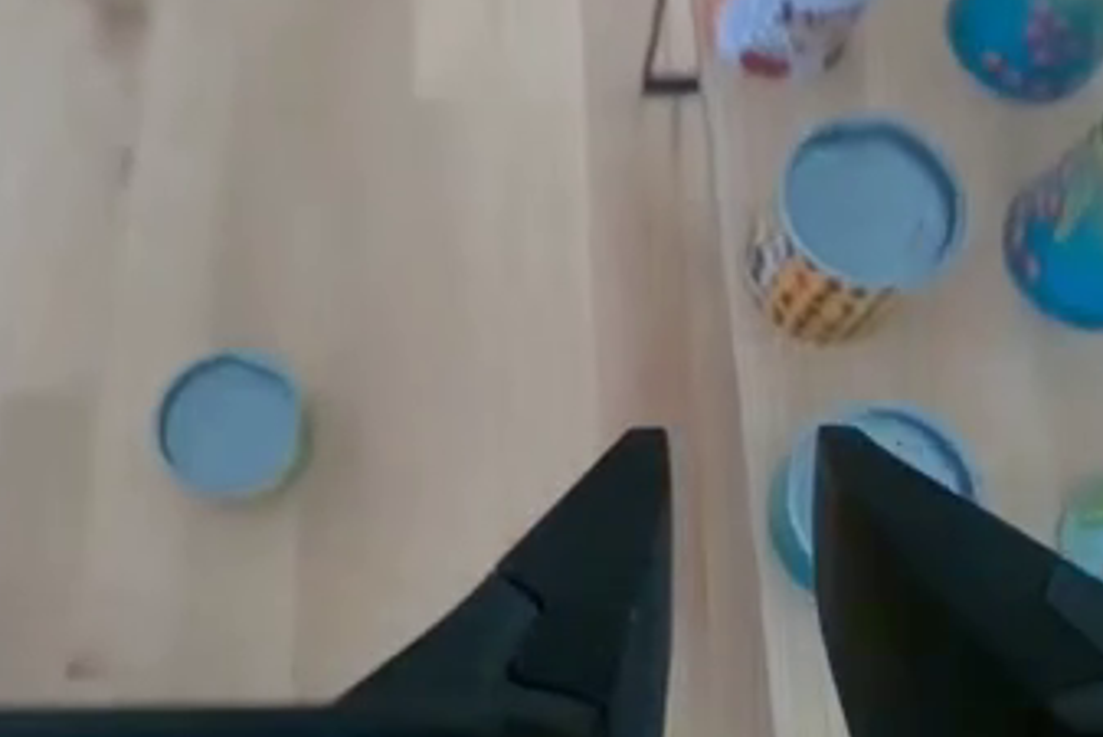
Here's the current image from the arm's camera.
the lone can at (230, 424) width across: 2.6 inches
